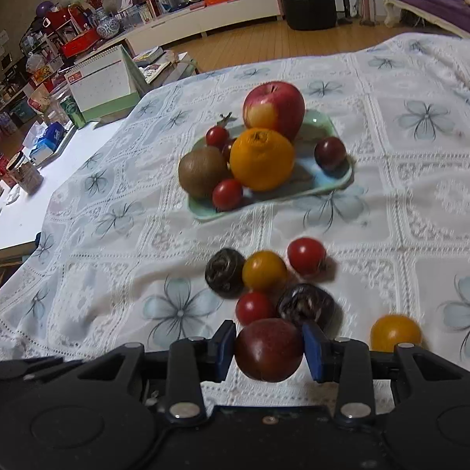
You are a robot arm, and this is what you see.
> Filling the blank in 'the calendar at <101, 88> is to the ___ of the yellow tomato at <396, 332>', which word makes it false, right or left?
right
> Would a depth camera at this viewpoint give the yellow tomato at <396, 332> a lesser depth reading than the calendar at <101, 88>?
yes
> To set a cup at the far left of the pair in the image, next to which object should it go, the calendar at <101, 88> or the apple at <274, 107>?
the calendar
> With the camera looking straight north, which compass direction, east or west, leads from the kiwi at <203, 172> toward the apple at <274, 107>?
east
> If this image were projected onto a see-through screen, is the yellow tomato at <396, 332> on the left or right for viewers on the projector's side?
right
